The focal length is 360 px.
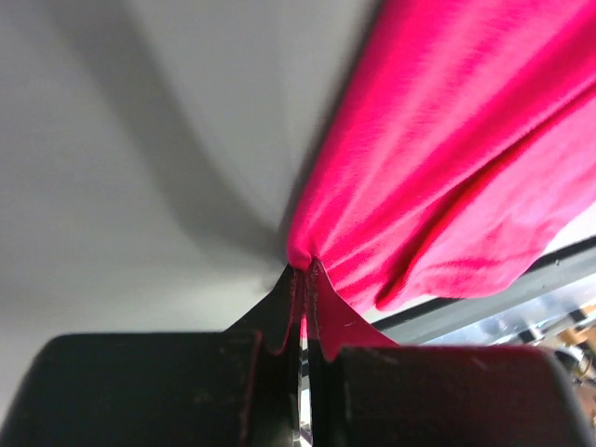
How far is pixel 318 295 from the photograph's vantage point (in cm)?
10.4

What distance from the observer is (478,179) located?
15.3cm

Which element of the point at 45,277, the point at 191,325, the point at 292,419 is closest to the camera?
the point at 292,419

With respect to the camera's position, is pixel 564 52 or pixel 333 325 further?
pixel 564 52

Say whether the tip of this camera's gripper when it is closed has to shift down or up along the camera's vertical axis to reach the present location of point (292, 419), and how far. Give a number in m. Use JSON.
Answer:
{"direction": "down", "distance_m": 0.018}

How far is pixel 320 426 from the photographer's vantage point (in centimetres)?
6.8

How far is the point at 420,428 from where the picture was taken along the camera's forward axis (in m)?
0.029

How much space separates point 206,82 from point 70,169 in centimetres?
3.5

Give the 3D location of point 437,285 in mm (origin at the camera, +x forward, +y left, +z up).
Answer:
(218, -81, -37)

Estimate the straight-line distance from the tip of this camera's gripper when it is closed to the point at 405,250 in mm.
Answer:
56

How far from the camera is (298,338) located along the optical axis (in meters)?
0.081

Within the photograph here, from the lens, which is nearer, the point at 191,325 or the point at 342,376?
the point at 342,376

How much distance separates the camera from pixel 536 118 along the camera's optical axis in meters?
0.131

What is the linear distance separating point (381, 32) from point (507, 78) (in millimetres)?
57

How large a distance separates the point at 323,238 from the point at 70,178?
0.086 meters

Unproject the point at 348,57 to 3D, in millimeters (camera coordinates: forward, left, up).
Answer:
(84, -11, 39)

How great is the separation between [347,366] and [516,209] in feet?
0.605

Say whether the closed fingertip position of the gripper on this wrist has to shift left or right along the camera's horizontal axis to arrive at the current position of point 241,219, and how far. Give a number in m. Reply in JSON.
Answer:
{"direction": "left", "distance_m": 0.020}

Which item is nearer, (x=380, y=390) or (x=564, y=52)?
(x=380, y=390)

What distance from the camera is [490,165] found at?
15.0 centimetres

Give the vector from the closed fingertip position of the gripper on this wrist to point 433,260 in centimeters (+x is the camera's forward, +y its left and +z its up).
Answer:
(4.2, -6.8, 0.0)

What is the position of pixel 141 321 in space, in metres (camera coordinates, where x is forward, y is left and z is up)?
(0.150, 0.067, -0.040)

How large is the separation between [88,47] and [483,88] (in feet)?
0.357

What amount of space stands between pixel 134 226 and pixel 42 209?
0.86 inches

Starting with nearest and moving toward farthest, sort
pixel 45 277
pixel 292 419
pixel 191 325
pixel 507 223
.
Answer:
1. pixel 292 419
2. pixel 45 277
3. pixel 191 325
4. pixel 507 223

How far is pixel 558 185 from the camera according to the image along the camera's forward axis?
180 millimetres

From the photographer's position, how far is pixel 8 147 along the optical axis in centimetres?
6.8
